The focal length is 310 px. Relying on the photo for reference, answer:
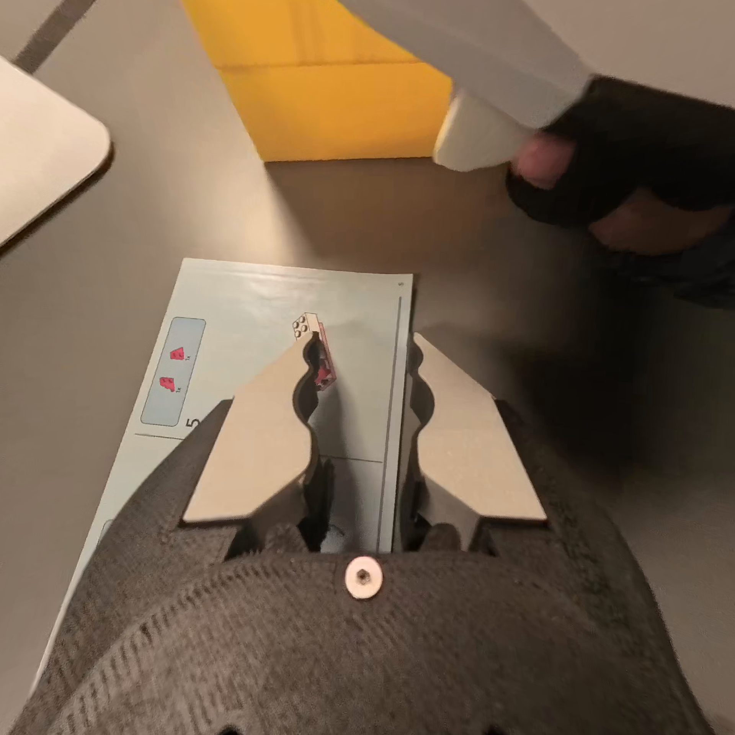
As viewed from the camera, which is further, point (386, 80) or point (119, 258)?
point (119, 258)

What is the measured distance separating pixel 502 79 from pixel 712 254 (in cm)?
11.8

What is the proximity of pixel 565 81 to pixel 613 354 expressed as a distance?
0.430 feet

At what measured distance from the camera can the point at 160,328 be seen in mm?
158

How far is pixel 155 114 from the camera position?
201mm

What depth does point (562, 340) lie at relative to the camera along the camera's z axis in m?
0.154

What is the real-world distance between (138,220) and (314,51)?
12.9cm

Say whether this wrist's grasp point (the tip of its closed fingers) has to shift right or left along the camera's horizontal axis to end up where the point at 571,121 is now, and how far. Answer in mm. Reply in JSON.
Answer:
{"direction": "right", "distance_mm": 46}

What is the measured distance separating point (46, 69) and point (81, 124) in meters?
0.073

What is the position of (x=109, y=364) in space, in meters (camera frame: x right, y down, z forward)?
(-0.128, -0.002, 0.153)

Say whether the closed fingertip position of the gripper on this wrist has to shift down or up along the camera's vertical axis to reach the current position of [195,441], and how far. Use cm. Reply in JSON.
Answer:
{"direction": "down", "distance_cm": 3.4}

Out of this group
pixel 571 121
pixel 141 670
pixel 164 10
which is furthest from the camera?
pixel 164 10

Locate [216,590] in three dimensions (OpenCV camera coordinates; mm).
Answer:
(-24, 35, 48)

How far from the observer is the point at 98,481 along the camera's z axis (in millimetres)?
137

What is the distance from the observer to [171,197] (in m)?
0.182

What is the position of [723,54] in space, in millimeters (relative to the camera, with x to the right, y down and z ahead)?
(72, -63, 62)

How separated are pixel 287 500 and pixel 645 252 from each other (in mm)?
167

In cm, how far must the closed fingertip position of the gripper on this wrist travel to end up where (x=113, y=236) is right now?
15.7

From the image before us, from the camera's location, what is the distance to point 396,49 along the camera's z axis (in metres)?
0.132

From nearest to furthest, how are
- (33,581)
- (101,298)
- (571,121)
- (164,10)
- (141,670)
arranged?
(141,670) → (571,121) → (33,581) → (101,298) → (164,10)

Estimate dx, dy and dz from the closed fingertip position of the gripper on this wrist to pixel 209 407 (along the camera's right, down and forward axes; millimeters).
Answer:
(-75, 34, -6)

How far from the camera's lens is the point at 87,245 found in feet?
0.568

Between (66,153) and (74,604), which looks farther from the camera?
(66,153)

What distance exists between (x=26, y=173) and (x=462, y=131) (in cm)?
25.2

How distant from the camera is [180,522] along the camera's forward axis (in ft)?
0.202

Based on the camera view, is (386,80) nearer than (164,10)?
Yes

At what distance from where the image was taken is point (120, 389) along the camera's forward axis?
0.490 feet
